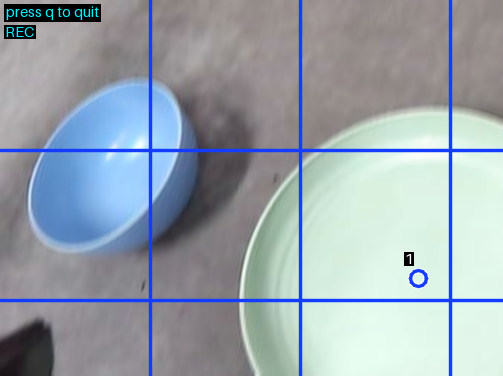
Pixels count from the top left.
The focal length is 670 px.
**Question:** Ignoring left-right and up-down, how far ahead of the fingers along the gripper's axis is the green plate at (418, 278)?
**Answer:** 226 millimetres

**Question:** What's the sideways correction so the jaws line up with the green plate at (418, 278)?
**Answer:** right: 68 millimetres

